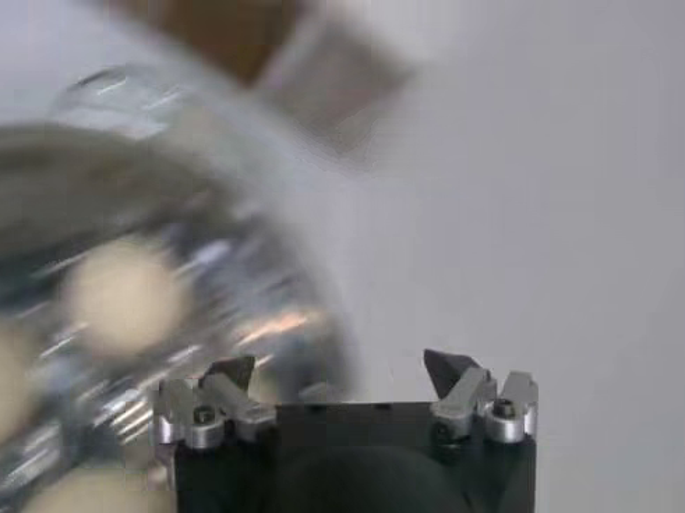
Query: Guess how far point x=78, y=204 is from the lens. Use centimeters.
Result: I'd estimate 32.7 centimeters.
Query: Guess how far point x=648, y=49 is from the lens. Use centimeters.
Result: I'd estimate 50.0 centimeters.
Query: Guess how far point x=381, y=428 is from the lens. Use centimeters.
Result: I'd estimate 14.7 centimeters.
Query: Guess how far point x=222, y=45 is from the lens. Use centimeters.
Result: I'd estimate 72.7 centimeters.
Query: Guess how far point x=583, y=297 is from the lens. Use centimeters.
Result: I'd estimate 49.4 centimeters.
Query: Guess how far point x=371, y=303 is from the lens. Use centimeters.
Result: I'd estimate 69.2 centimeters.
